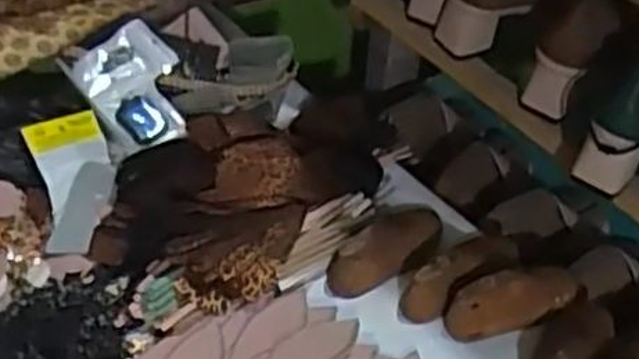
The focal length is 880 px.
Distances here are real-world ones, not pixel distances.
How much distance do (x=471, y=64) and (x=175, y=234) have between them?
0.363m

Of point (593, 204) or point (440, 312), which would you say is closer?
point (440, 312)

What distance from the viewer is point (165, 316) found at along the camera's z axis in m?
0.776

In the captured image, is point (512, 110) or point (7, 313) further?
point (512, 110)

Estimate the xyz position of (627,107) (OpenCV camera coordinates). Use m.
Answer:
(0.255, -0.060, 0.718)

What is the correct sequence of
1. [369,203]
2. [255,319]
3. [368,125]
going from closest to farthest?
[255,319], [369,203], [368,125]

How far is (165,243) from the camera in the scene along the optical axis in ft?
2.535

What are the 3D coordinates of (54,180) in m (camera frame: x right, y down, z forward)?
(-0.250, 0.001, 0.834)

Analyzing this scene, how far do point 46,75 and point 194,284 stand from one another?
431 millimetres

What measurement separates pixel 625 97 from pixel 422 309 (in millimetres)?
261

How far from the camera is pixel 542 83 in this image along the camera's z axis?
83.7 centimetres

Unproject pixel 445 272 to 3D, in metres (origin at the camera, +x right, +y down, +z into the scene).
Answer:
(0.114, 0.084, 0.794)

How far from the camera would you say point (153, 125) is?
0.919 m

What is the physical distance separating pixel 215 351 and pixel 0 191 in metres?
0.265

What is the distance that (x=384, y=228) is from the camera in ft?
2.736

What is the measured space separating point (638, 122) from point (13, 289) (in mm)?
561

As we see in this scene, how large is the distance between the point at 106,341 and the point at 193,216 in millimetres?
130

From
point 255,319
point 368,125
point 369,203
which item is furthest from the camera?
point 368,125

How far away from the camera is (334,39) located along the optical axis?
137.0 cm

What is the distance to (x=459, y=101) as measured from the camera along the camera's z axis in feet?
4.201

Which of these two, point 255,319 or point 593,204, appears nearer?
point 255,319

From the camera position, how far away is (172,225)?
31.19 inches

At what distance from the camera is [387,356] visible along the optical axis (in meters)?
0.776
